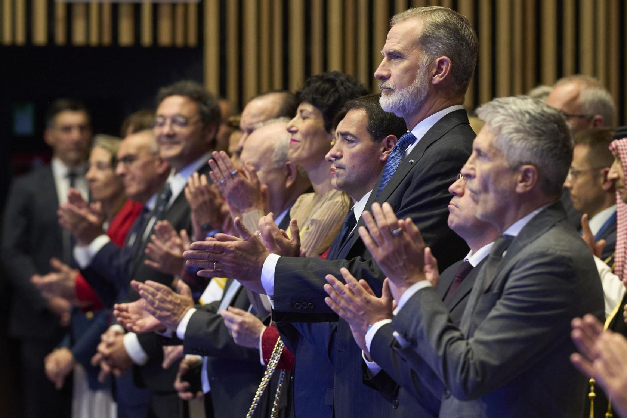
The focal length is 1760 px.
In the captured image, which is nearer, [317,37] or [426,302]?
[426,302]

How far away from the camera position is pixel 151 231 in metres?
8.47

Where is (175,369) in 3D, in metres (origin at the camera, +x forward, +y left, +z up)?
(8.19, 0.64, -0.75)

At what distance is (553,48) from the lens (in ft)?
35.7

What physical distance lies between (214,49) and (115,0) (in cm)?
70

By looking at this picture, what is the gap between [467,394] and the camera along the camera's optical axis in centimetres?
349

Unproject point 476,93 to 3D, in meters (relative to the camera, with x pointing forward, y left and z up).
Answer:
(11.32, -1.05, 0.74)

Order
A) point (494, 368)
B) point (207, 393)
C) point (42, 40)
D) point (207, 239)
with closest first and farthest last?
point (494, 368)
point (207, 239)
point (207, 393)
point (42, 40)

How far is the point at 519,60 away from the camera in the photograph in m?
10.9

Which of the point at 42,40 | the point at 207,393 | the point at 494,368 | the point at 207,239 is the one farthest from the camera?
the point at 42,40

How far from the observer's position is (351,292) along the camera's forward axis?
411 cm

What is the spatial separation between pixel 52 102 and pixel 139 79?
708 millimetres

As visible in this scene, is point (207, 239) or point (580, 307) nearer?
point (580, 307)

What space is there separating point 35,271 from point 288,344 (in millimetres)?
5933

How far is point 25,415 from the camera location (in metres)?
11.1

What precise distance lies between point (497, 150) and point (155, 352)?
4.61 m

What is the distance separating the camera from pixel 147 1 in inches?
442

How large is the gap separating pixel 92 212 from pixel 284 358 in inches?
155

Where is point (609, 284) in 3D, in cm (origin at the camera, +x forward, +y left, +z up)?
(577, -97, -25)

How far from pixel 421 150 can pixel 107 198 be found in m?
6.09

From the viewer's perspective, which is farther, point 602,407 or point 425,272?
point 602,407

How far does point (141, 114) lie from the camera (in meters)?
10.5

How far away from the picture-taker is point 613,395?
115 inches
